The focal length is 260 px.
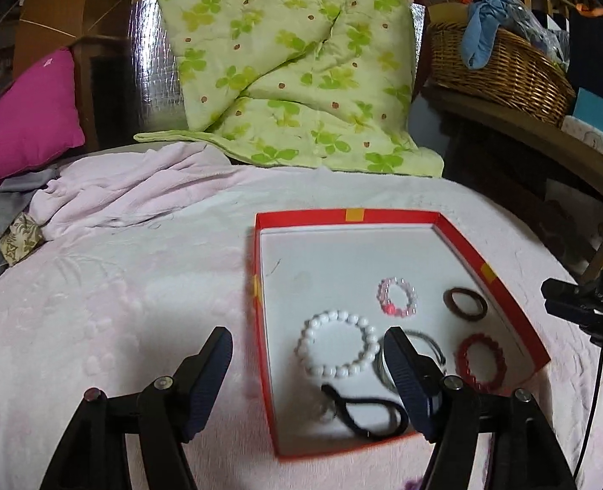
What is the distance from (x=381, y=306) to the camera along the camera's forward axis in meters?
0.23

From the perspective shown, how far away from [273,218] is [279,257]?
0.06 meters

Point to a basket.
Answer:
(502, 68)

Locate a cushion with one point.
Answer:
(29, 114)

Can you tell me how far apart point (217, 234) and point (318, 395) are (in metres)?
0.24

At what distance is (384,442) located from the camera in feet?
0.37

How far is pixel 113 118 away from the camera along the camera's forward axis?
648mm

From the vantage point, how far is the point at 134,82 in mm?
639

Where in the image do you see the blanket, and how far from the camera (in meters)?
(114,311), 0.211 meters

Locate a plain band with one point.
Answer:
(465, 304)

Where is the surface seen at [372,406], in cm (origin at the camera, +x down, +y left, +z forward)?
(11.2, -5.0, 15.3)

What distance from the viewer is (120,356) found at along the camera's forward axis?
0.17 meters

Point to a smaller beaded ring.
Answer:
(396, 297)

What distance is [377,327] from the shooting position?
21.3 centimetres

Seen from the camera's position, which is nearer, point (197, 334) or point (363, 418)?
point (363, 418)

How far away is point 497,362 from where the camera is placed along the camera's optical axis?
17.6 centimetres

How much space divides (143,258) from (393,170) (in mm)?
531

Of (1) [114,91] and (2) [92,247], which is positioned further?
(1) [114,91]

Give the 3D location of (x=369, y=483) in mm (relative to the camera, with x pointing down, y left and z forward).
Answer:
(153, -44, 111)

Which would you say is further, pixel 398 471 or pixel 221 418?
pixel 221 418

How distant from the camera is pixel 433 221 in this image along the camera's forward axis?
35.4cm

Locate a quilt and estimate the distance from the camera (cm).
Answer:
[288, 68], 65.5 cm

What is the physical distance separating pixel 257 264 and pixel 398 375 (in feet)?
0.59
